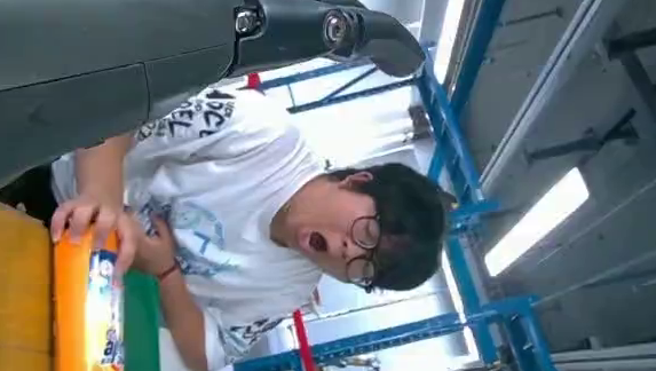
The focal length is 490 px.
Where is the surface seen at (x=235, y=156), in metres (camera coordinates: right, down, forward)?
(-0.164, -0.051, 0.854)

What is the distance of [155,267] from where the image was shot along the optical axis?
88.1cm

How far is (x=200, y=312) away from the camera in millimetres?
944

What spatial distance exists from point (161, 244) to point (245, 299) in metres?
0.19

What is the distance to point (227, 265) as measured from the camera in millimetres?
897

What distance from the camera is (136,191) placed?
0.85 meters

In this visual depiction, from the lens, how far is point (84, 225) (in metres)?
0.58

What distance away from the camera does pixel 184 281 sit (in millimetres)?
929

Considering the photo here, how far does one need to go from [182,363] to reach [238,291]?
0.20 m

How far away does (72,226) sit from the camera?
22.56 inches

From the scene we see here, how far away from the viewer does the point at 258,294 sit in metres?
0.94

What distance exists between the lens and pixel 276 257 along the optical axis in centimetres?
90.5

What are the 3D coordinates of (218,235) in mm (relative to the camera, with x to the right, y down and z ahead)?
(-201, 90, 881)

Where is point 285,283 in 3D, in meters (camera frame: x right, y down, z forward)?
(-0.083, 0.186, 0.935)
